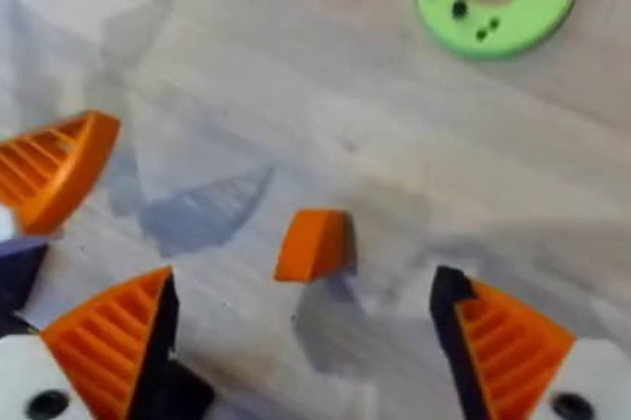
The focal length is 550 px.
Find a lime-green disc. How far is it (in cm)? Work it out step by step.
Position in the image: (485, 30)
Endpoints: (429, 29), (555, 29)
Apparent size = 555 - 429 = 126 px
Real size ≈ 7.0 cm
Depth = focal length * real size / apparent size = 550 * 7.0 / 126 = 30.6 cm
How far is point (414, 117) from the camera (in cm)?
34.5
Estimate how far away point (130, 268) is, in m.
0.408
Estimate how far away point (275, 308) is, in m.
0.379
